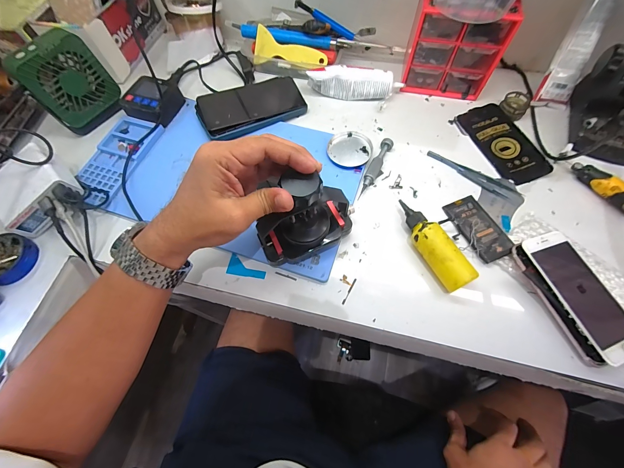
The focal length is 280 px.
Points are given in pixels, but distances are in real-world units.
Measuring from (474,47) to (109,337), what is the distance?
1.828 feet

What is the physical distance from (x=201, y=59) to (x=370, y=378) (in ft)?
3.33

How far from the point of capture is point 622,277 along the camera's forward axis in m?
0.31

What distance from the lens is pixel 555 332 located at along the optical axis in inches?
11.59

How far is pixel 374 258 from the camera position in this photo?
1.112 ft

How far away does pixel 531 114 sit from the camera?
43.5 cm

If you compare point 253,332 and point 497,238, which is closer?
point 497,238

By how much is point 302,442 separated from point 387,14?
26.66 inches

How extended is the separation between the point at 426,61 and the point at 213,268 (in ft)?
1.45

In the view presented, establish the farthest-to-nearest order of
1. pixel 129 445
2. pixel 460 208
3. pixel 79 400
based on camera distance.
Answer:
1. pixel 129 445
2. pixel 460 208
3. pixel 79 400

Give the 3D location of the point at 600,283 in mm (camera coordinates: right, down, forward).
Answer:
(315, 54, 302)

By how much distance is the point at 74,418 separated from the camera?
239 mm

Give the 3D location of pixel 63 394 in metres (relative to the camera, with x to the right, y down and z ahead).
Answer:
(-0.207, 0.134, 0.232)

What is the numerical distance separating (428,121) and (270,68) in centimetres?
28.6

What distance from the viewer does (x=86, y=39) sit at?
0.42 meters

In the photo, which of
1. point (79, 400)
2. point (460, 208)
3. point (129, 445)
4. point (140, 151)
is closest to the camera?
point (79, 400)

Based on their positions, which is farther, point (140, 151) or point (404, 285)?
point (140, 151)

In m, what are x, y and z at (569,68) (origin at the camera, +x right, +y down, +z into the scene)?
(0.374, -0.239, 0.401)

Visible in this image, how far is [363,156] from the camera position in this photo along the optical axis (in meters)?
0.39

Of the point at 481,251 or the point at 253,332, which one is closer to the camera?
the point at 481,251

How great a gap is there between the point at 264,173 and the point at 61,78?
0.35m

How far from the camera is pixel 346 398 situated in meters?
0.53

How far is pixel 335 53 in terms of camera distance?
46.2cm
